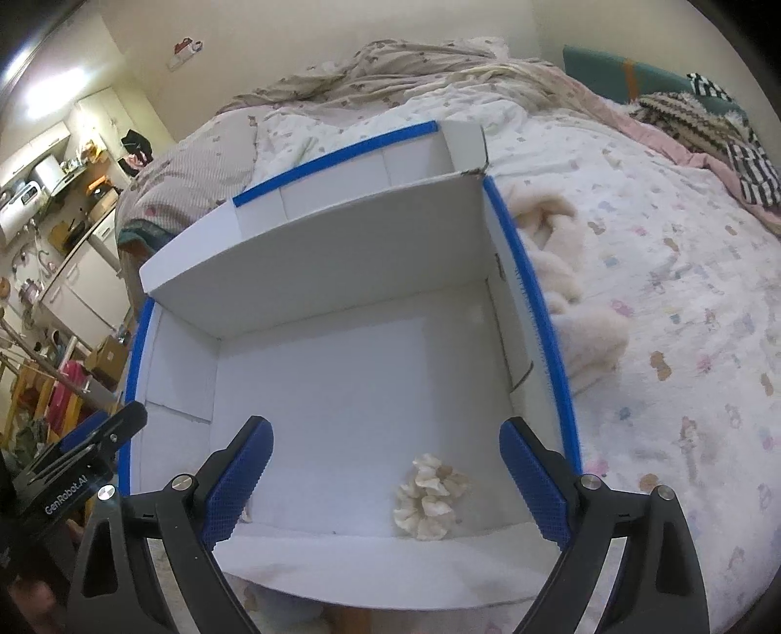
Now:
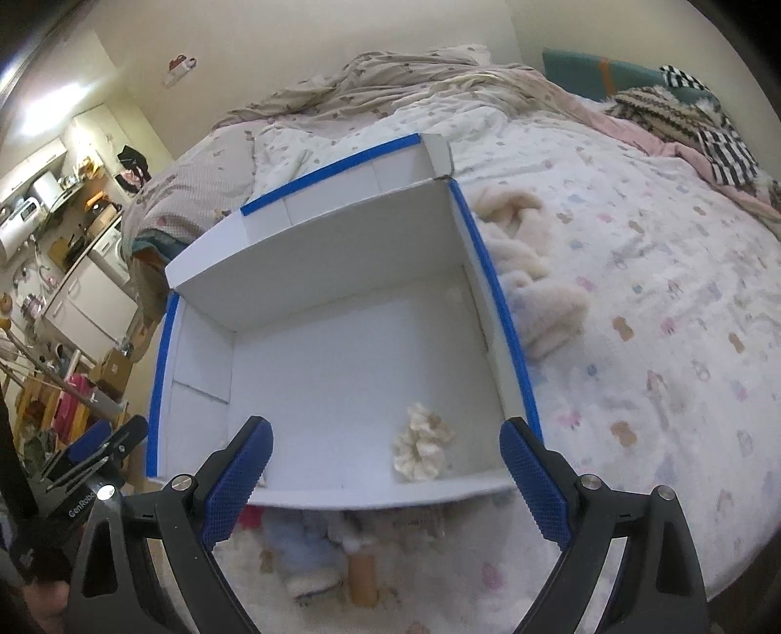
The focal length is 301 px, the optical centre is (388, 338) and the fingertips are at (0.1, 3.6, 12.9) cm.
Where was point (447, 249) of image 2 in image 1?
[475, 258]
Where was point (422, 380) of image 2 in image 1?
[433, 419]
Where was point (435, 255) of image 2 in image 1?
[456, 264]
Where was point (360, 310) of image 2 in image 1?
[365, 325]
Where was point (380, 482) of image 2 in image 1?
[378, 533]
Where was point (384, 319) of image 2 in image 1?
[393, 339]
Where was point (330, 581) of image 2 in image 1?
out of view
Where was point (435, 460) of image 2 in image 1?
[443, 520]
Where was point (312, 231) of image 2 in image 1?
[311, 228]
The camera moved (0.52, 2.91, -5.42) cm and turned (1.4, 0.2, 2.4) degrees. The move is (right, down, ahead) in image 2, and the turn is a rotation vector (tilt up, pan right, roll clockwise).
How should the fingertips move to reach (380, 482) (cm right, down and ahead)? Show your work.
In image 1: (378, 533)
Lens distortion: too large to triangulate
Estimated depth ≈ 25.7 cm
Right of the camera ≈ -0.7 cm
Down from the camera ≈ 13.4 cm
Offset = (right, down, depth) - fingertips = (-0.7, 13.4, 25.7) - (0.1, 3.6, 12.9) = (-0.8, 9.8, 12.8) cm
Would the fingertips close on that exact spot? no
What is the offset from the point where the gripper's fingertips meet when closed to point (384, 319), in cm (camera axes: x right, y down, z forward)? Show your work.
In image 1: (393, 339)
Lens distortion: small
Corrected for the turn = (393, 339) rotated by (-1.4, -0.2, -2.4) degrees = (392, 346)
Shift in y = 346 - 319 = 27 px
Pixels from centre = 346 - 338 = 8 px
Depth = (focal length × move down - pixels from centre × move ahead) / shift = (301 × 2.91 - 8 × (-5.42)) / 27 = (875.91 - (-43.36)) / 27 = 919.27 / 27 = 34.0 cm
Right of the camera = (x - centre x) × depth / focal length = (384 - 388) × 34.0 / 301 = -0.5 cm
Down from the camera = (y - centre y) × depth / focal length = (319 - 338) × 34.0 / 301 = -2.1 cm
Offset = (right, down, depth) - fingertips = (-0.5, -2.1, 34.0) - (0.1, 3.6, 12.9) = (-0.6, -5.7, 21.1) cm
Would the fingertips close on that exact spot? no
